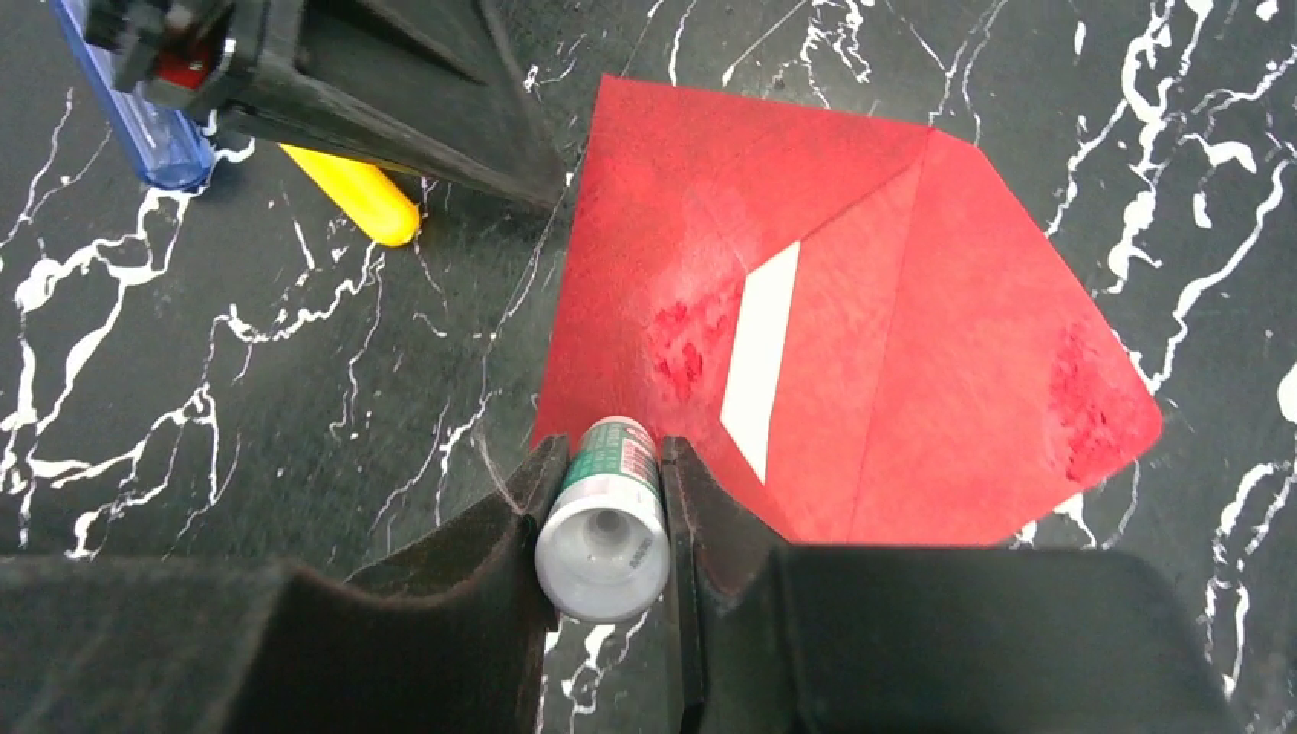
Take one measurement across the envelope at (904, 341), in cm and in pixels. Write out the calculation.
Real span ≈ 19.4 cm
Opposite edges: (564, 278), (1144, 386)
Span in the image = √((1144 - 564)² + (386 - 278)²) = 590 px
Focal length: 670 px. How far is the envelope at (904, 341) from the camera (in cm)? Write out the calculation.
Depth = focal length · real span / span in the image = 670 · 19.4 / 590 = 22.0 cm
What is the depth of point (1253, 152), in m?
0.214
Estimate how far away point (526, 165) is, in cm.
17.3
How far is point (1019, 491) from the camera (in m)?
0.217
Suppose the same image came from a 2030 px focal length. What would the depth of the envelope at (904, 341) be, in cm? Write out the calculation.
Depth = focal length · real span / span in the image = 2030 · 19.4 / 590 = 66.7 cm
